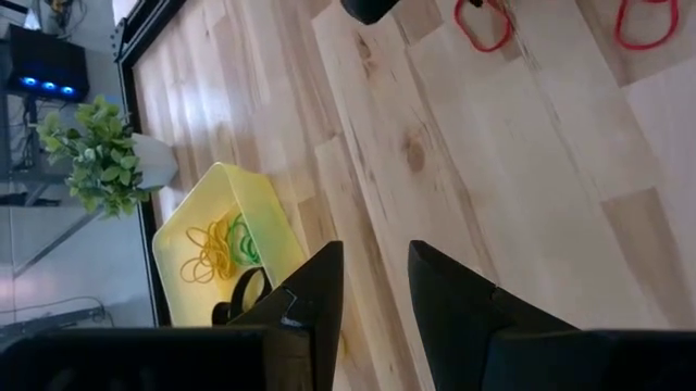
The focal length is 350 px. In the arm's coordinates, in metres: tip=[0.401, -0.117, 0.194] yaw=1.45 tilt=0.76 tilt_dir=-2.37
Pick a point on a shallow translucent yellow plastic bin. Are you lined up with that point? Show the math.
Shallow translucent yellow plastic bin: at (191, 302)
Spot straight below the gripper: (520, 242)
Gap right in the image ≈ -0.394 m
Gap up in the image ≈ -0.083 m
Image right, in the arm's axes = (cos(yaw), sin(yaw)) = (cos(1.45), sin(1.45)) = (0.121, 0.993)
Image up, in the arm's axes = (-sin(yaw), cos(yaw)) = (-0.993, 0.121)
Move = gap right * image right + gap up * image up = -0.394 * (0.121, 0.993) + (-0.083) * (-0.993, 0.121) = (0.035, -0.401) m
Target = tip + move = (0.401, -0.117) + (0.035, -0.401) = (0.436, -0.518) m
Length of the move = sqrt(0.035^2 + (-0.401)^2) = 0.403 m
Lined up (within 0.02 m)? 0.403 >= 0.02, so no
